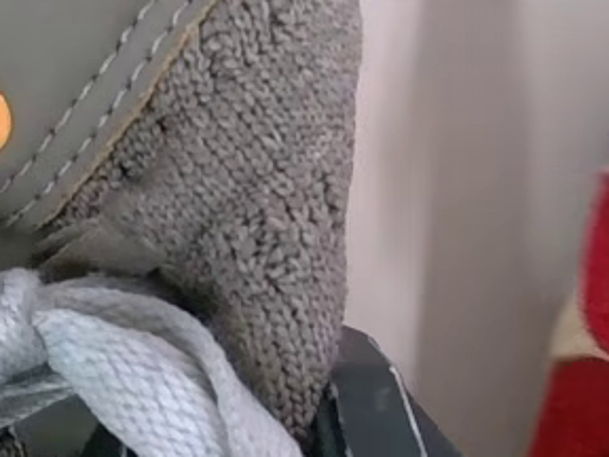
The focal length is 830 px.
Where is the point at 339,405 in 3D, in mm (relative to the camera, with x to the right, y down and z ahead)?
(3, 16, 76)

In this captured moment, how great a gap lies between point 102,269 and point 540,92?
0.091m

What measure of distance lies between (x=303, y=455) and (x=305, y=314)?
1.3 centimetres

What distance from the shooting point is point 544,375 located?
0.430ft

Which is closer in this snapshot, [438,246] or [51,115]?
[51,115]

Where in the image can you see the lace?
(189, 411)

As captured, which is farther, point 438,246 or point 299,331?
point 438,246

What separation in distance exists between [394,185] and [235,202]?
0.069 m

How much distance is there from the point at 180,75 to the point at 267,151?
1.1 cm

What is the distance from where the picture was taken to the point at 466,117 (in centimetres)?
14.5

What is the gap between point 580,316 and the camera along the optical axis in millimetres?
103

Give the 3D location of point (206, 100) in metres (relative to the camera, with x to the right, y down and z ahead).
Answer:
(-0.009, -0.012, 0.076)

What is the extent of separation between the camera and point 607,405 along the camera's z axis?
0.329 feet

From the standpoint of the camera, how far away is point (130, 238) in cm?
7.9

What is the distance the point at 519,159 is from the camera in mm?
142

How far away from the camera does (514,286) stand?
136 mm

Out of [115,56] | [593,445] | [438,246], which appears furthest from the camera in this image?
[438,246]

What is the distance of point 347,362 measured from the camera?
8.4cm
